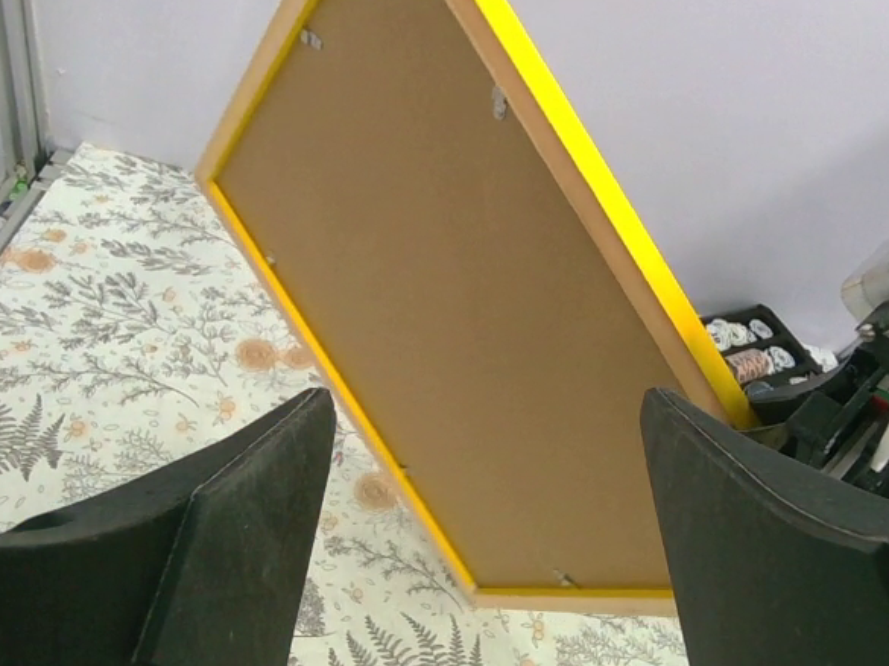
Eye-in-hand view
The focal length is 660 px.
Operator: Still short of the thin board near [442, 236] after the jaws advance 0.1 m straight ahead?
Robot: Yes
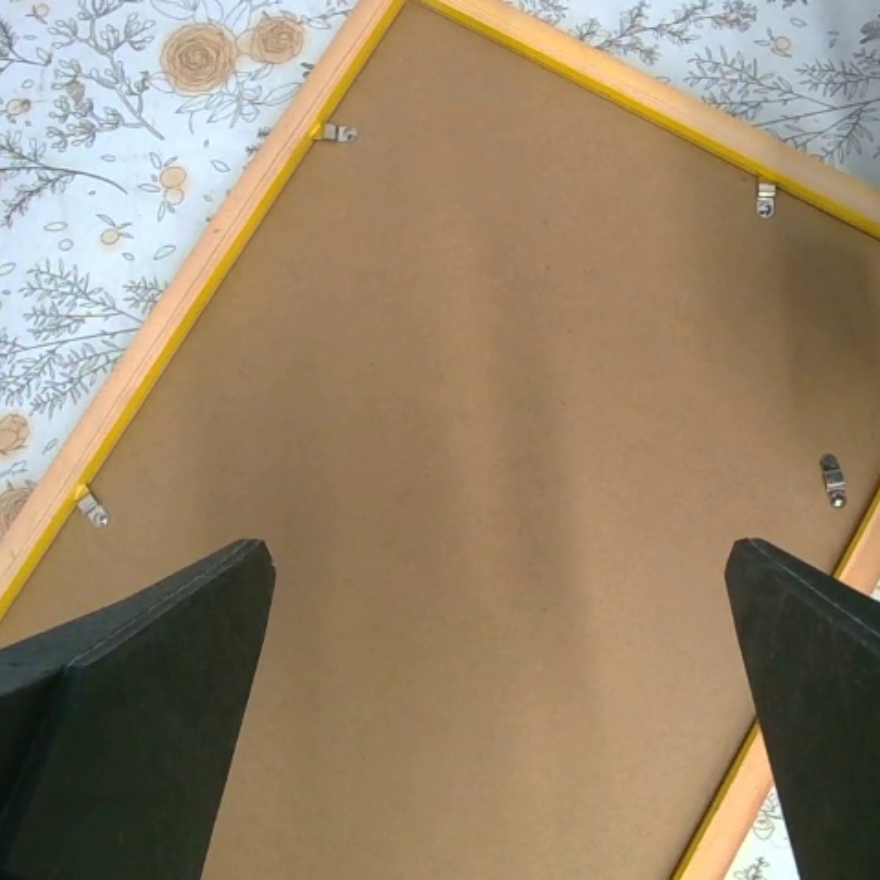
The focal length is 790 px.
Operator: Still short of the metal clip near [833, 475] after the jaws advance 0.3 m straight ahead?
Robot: No
